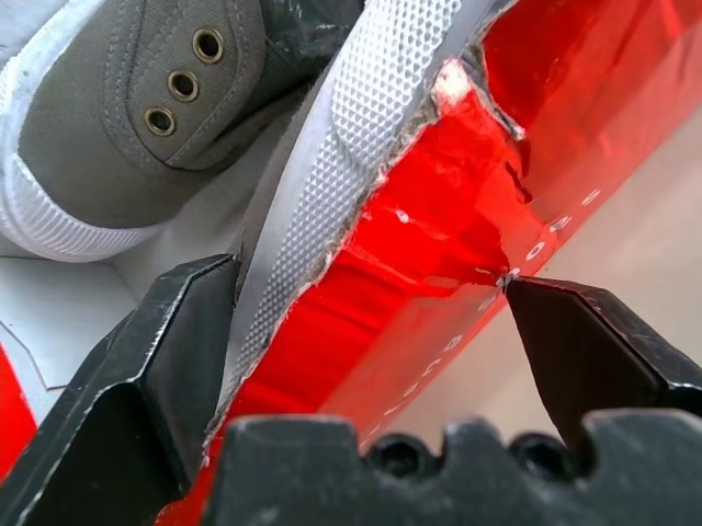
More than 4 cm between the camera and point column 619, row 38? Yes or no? Yes
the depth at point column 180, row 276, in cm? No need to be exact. Point column 180, row 276 sits about 8 cm away.
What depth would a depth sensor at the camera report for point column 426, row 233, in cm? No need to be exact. Roughly 8 cm.
